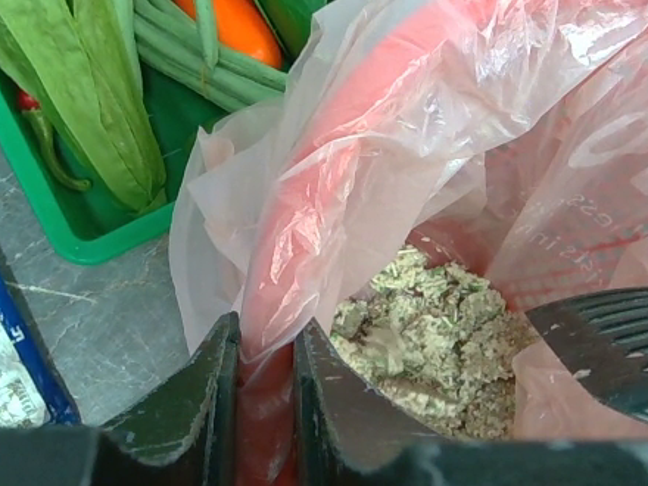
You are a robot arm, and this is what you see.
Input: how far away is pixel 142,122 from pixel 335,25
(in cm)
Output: My estimate is 17.2 cm.
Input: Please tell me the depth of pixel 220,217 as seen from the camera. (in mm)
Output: The camera is 153 mm from pixel 220,217.
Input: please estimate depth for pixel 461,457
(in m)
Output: The camera is 0.034 m from pixel 461,457.
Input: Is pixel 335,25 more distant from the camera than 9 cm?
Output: yes
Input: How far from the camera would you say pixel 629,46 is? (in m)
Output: 0.197 m, roughly.
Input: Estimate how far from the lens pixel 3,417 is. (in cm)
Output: 27.8 cm from the camera.
